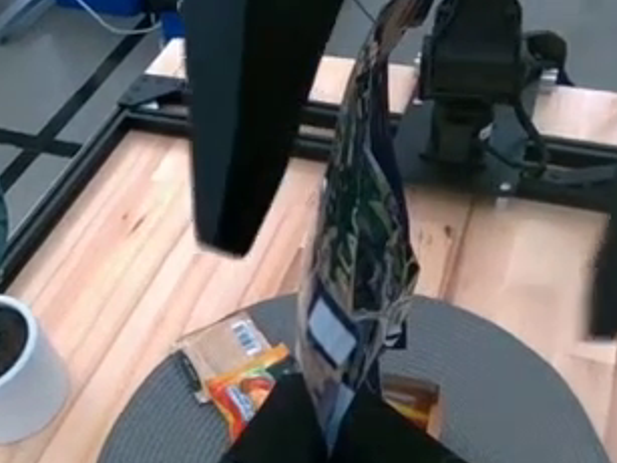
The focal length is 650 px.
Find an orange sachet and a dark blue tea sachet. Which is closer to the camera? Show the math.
Orange sachet: pixel (248, 373), depth ≈ 52.0 cm
Dark blue tea sachet: pixel (360, 192), depth ≈ 10.0 cm
Depths: 10.0 < 52.0
Closer to the camera: dark blue tea sachet
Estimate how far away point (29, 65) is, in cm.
247.0
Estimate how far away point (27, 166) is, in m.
2.095
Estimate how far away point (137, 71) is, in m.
2.359
